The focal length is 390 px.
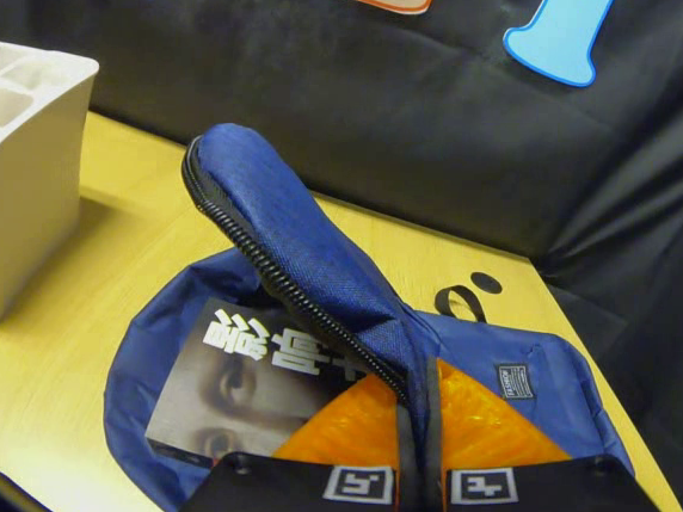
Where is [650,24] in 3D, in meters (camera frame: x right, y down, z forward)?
(0.491, -0.425, 0.361)

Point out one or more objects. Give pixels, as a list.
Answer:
- yellow wood-grain desk (54, 333)
- blue schoolbag (281, 238)

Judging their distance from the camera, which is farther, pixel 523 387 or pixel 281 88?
pixel 281 88

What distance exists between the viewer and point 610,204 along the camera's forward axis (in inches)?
22.48

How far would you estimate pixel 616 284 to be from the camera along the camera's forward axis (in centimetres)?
68.9

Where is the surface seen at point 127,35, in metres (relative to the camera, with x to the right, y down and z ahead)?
(-0.380, -0.370, 0.453)

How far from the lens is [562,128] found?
1.631 feet

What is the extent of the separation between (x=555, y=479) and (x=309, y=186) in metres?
0.59

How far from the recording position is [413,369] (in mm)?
118

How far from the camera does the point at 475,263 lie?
1.949ft

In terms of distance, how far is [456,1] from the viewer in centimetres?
39.3

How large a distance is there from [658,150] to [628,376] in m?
0.61

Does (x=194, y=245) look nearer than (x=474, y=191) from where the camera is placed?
Yes

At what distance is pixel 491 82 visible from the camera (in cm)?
46.6

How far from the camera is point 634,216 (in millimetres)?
588

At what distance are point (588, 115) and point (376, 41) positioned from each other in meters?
0.36

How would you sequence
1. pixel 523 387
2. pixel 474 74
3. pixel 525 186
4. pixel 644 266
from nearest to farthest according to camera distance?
1. pixel 523 387
2. pixel 474 74
3. pixel 525 186
4. pixel 644 266

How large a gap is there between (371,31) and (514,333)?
1.528 ft
